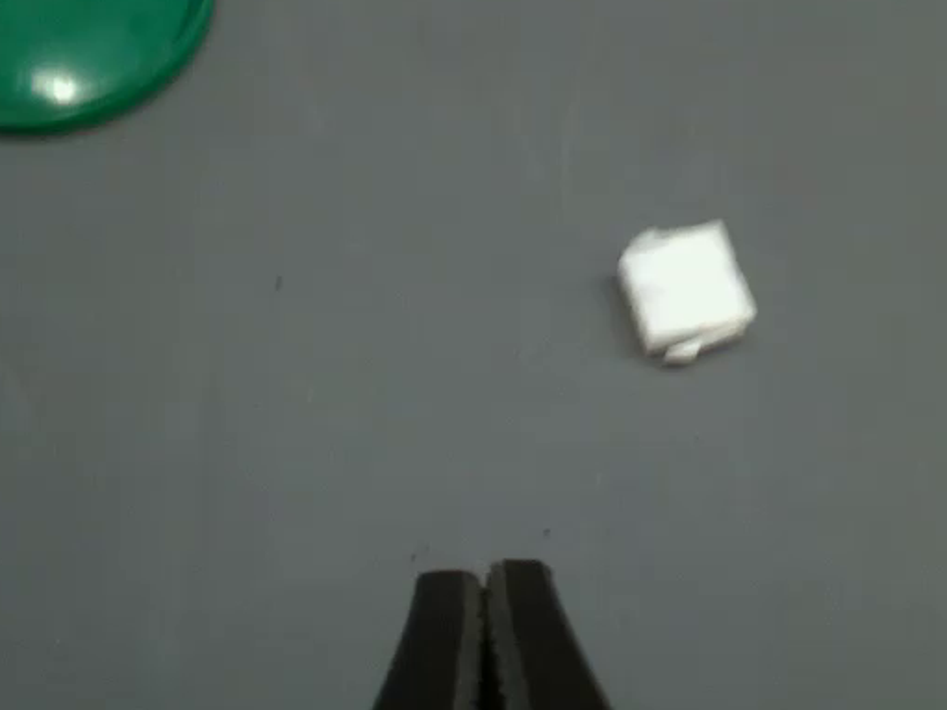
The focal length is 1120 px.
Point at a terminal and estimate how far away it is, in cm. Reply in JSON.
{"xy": [686, 291], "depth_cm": 25.5}
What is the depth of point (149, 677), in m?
0.235
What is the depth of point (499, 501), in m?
0.248
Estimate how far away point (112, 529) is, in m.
0.246
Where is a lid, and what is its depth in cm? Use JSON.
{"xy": [43, 8], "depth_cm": 29.3}
